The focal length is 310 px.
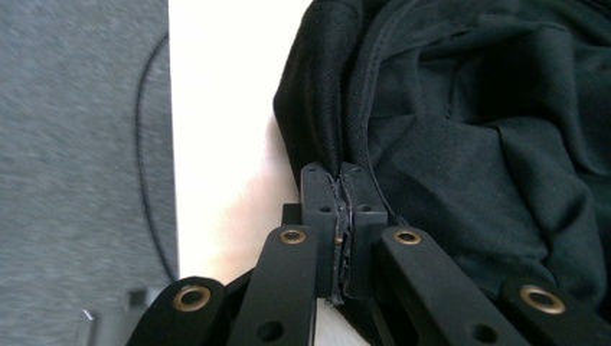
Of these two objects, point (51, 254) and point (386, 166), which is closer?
point (386, 166)

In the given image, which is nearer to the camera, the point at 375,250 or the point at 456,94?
the point at 375,250

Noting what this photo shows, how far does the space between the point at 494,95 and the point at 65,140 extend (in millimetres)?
910

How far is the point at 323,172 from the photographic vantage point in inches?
4.16

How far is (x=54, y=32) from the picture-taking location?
803mm

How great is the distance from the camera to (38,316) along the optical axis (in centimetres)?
68.9

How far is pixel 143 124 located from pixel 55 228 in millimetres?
314

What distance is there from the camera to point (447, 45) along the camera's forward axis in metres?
0.17

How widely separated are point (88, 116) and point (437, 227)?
902 millimetres

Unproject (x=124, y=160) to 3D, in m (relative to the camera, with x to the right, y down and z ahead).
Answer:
(-0.455, -0.032, 0.782)

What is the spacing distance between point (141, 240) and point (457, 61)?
795mm

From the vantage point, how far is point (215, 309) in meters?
0.05

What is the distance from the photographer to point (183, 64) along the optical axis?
15.1 cm

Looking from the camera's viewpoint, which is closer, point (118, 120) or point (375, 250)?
point (375, 250)

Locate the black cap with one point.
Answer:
(461, 123)

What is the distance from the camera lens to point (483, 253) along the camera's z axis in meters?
0.13

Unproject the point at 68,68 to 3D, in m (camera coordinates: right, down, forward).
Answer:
(-0.606, -0.268, 0.793)

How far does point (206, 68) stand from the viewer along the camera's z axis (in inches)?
6.00
